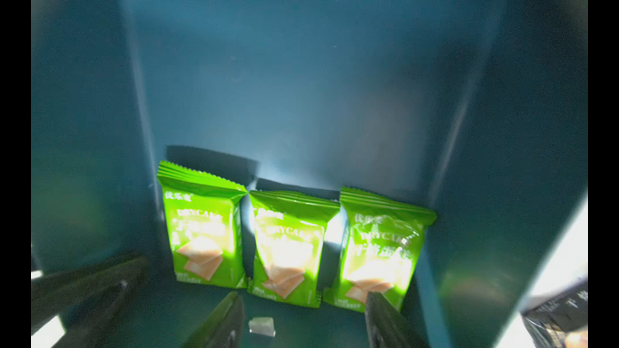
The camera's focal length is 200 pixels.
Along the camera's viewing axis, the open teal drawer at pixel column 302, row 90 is 10 cm out.
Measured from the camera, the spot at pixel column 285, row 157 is 11 cm away.
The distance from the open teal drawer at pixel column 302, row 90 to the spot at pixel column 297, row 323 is 12 cm.
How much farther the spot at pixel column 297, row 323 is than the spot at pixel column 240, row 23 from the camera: 2 cm.
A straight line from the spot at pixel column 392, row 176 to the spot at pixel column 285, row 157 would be 6 cm long.
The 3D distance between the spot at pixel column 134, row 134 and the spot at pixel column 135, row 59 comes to 4 cm.
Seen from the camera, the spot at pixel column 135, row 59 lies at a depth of 10 cm.
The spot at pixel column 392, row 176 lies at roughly 11 cm from the camera.
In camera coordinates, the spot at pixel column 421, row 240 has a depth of 10 cm.
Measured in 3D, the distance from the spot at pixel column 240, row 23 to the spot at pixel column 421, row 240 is 14 cm.
